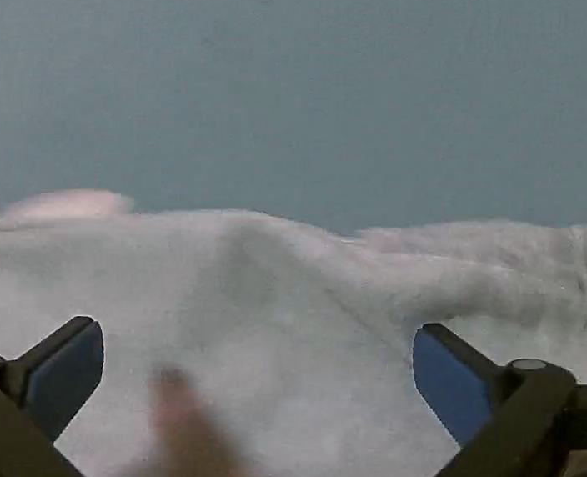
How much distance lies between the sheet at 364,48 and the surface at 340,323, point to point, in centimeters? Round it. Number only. 12
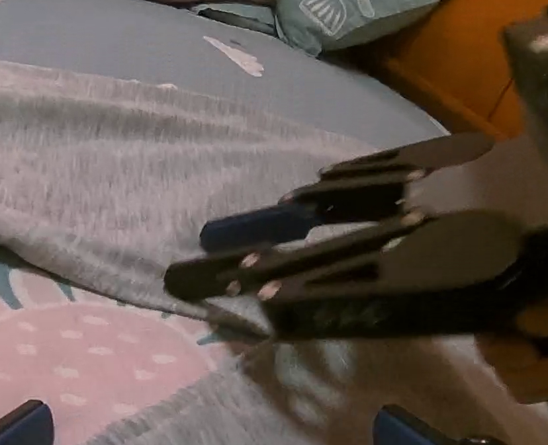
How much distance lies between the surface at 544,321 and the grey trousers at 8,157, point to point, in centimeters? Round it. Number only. 25
